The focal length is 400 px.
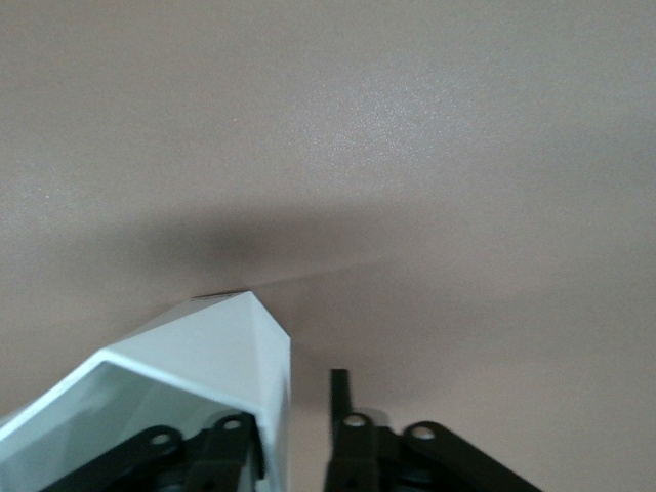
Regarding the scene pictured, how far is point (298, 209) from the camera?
0.643 feet

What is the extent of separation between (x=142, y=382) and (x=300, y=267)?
92 millimetres

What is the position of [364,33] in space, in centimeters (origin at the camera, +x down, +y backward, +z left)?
(-9.9, -18.2, -1.6)

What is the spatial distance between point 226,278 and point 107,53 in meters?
0.12

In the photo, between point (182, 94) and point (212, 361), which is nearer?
point (212, 361)

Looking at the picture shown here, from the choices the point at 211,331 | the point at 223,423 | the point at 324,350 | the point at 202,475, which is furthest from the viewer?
the point at 324,350

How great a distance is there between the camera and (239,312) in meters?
0.18

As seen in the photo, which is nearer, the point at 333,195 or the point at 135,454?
the point at 135,454

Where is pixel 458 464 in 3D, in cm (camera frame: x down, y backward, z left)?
(5.3, -9.6, -3.1)

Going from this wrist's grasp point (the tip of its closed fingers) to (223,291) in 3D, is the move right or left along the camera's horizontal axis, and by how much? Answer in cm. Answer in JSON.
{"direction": "left", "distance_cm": 4.4}

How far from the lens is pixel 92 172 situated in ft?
0.63

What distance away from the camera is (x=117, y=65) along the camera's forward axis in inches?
7.26

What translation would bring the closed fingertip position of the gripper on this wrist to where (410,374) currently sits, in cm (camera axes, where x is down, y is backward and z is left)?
(0.8, -4.7, -5.3)

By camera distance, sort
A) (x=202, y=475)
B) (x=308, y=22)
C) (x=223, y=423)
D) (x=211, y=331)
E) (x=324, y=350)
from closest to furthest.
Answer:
1. (x=202, y=475)
2. (x=223, y=423)
3. (x=211, y=331)
4. (x=308, y=22)
5. (x=324, y=350)

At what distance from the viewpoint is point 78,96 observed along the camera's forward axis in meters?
0.19

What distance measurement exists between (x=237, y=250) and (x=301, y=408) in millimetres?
92

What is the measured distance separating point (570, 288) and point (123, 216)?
23.0 centimetres

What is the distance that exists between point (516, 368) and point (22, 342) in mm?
263

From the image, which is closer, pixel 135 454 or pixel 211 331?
pixel 135 454

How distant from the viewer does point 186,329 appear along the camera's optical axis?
13.7cm

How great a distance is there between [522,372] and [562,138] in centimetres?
12.2

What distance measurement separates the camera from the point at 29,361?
0.21 meters

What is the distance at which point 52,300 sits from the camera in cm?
20.4

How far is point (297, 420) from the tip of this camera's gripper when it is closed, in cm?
6.3

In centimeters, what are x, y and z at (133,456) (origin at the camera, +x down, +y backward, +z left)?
(5.4, -10.2, 5.1)

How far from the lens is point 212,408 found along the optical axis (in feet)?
0.66

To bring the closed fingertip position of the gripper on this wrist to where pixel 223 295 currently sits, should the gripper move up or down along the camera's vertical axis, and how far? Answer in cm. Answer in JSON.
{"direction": "up", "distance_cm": 3.5}
